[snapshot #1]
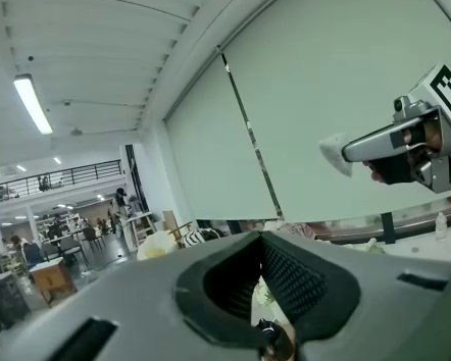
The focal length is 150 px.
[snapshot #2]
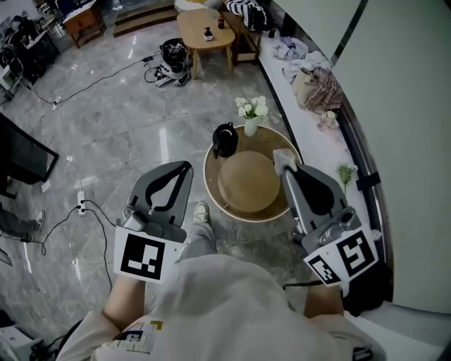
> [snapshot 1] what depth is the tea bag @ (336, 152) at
Approximately 0.170 m
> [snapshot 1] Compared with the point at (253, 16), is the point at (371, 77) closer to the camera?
Yep
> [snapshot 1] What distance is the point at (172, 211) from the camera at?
Approximately 2.836 m
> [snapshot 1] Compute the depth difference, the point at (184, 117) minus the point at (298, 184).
Approximately 0.969 m
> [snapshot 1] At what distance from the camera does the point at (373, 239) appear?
Approximately 0.776 m
